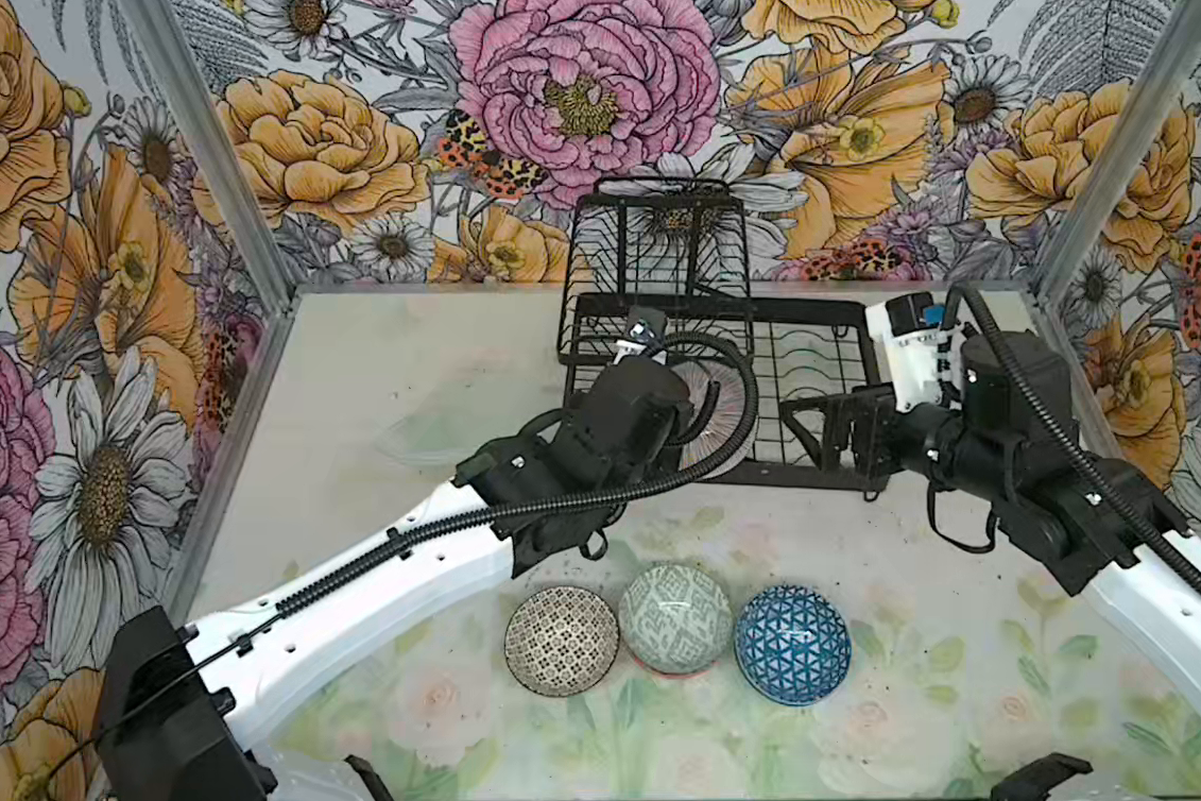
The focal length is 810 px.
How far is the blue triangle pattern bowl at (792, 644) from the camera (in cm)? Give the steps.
Physical size ≈ 12.7 cm
Edge pixels: (749, 687), (836, 600)
Size in pixels = √((836 − 749)² + (687 − 600)²) = 123 px
Depth = focal length × physical size ÷ size in pixels = 810 × 12.7 ÷ 123 = 83.6 cm
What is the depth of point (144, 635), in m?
0.429
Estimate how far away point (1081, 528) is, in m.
0.497
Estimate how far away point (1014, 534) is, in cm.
53.8
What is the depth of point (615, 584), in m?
0.934
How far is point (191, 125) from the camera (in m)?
1.016
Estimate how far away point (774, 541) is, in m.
0.972
